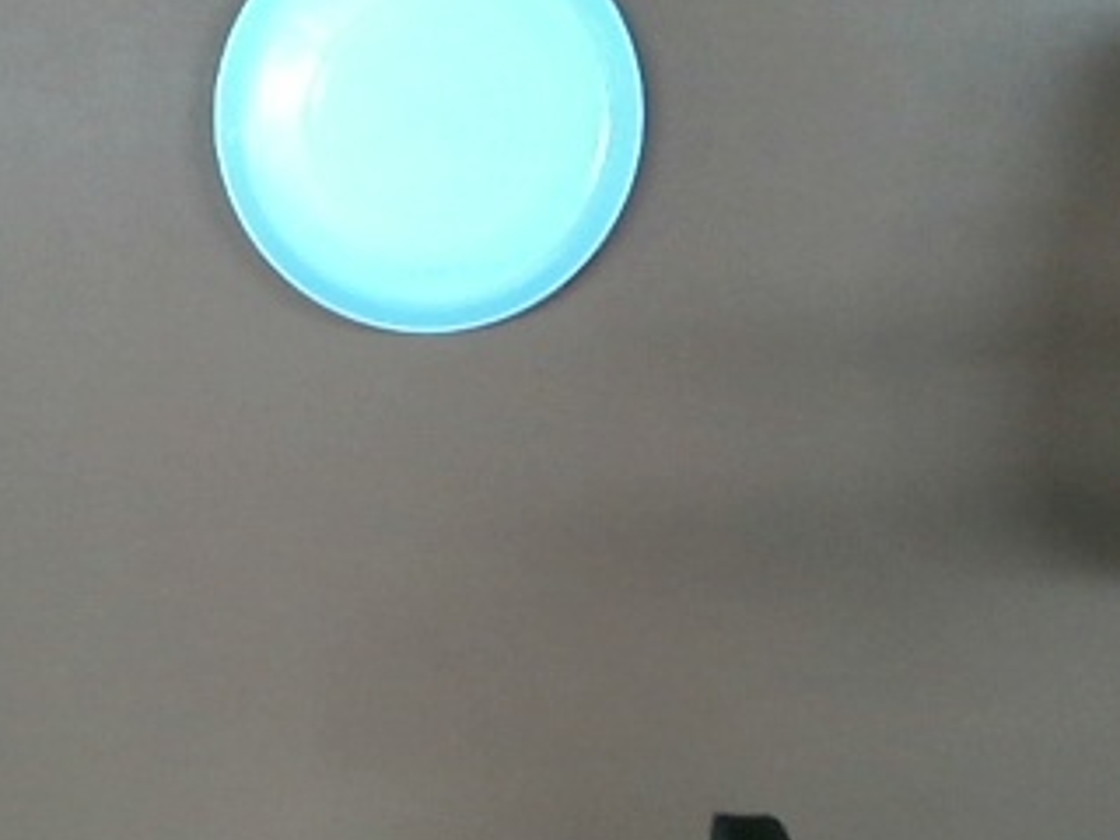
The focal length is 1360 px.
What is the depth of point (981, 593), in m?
0.627
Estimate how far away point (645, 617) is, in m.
0.635
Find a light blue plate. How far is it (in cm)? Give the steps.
Pixel: (432, 103)
Opposite edges: (215, 115), (642, 115)
Span in pixels = 642 − 215 = 427 px
Physical span ≈ 18.5 cm
Depth = focal length × physical span ÷ span in pixels = 1360 × 18.5 ÷ 427 = 58.9 cm
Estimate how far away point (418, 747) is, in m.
0.649
